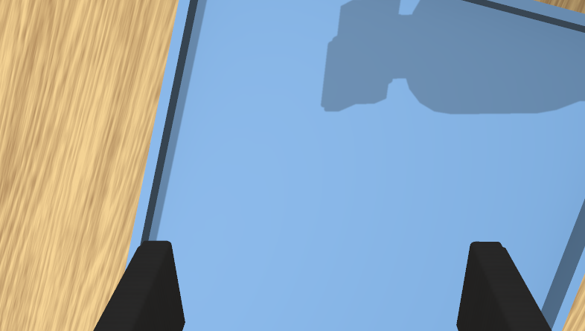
> How far is the tray at (373, 155) from me, looking through this camera, in millimetres? No need to be exact. Format: JSON
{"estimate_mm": 195}
> Where along the depth axis is pixel (145, 84), counting from the camera, in millimetres? No need to be exact. Format: JSON
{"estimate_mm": 197}
> Tell me the distance from the viewpoint to pixel (127, 17). (in millimetres) No need to be exact. Format: JSON
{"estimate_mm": 192}
> I'd like the distance from the camera to pixel (368, 303). (in millimetres) No need to be exact. Format: JSON
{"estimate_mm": 208}
> Checking: how far is pixel (176, 72) from my camera right now, in millimetres? No need to be exact. Format: JSON
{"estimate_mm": 183}
